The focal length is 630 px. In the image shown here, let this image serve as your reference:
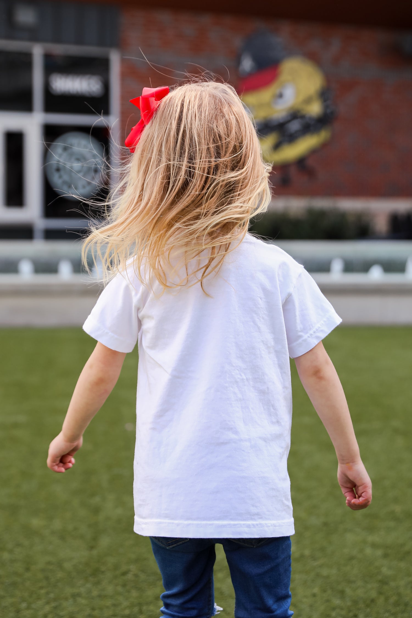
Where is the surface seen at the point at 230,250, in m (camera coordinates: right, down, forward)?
(0.05, -0.13, 1.39)

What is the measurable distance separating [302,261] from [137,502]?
7193 mm

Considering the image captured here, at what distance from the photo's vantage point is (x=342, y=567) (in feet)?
8.11

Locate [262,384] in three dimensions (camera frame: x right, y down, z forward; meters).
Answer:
(0.13, 0.17, 1.42)

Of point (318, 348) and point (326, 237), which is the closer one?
point (318, 348)

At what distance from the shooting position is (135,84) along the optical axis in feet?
41.0

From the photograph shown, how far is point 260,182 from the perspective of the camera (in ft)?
4.65

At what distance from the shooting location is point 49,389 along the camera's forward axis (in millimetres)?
5078

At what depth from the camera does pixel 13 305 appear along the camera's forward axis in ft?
24.8

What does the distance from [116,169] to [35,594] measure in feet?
5.09

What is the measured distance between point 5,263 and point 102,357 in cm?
695

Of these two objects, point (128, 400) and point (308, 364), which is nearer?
point (308, 364)

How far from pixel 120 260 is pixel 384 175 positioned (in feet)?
43.0

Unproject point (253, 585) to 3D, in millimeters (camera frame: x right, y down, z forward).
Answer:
(110, 632, 1445)

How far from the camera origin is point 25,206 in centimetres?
1261

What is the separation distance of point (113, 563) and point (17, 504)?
744 mm

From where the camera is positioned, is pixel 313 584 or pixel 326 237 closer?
pixel 313 584

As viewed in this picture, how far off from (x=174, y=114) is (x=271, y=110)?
1210 cm

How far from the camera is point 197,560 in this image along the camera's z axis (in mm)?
1479

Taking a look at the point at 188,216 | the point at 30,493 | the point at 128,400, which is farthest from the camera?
the point at 128,400

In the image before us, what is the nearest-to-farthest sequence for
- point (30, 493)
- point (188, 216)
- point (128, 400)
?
point (188, 216) → point (30, 493) → point (128, 400)

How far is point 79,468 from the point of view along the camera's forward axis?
11.4 feet

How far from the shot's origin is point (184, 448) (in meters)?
1.39
